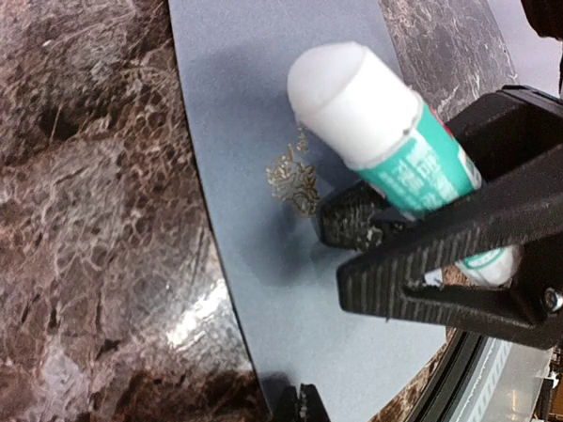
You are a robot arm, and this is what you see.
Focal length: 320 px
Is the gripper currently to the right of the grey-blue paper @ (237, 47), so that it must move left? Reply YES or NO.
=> YES.
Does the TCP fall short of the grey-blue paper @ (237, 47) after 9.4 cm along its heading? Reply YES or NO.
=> NO.
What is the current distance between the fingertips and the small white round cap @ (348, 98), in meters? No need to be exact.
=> 0.09 m.
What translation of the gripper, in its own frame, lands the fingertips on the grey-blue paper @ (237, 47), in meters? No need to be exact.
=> 0.02 m left, 0.10 m up, 0.04 m forward.
